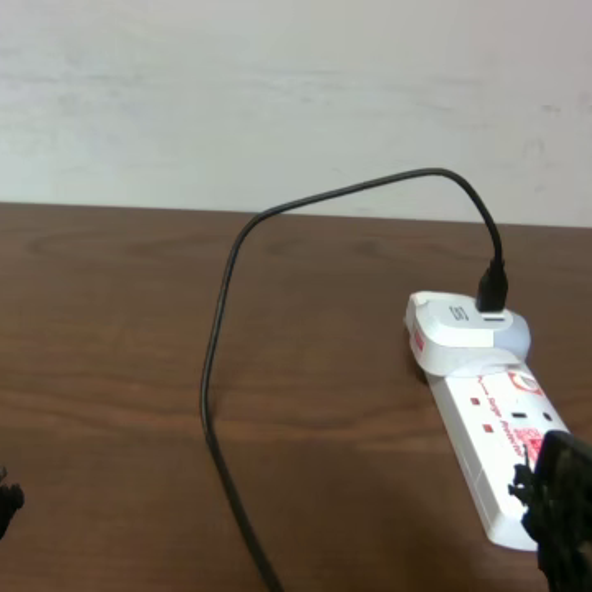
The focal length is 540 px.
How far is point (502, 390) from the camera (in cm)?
32.7
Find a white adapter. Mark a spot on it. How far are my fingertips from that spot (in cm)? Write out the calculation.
Where the fingertips would meet: pixel (252, 489), depth ~ 9.5 cm
White adapter: pixel (467, 342), depth ~ 32.8 cm
Ahead = object depth - fingertip depth = 32.8 - 9.5 = 23.3 cm
Right of the fingertips ~ 13.2 cm
Down from the fingertips ~ -0.4 cm
Straight-line distance = sqrt(ahead**2 + right**2 + down**2) = sqrt(23.3**2 + 13.2**2 + (-0.4)**2) = 26.8 cm
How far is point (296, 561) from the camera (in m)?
0.25
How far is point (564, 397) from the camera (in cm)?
36.3
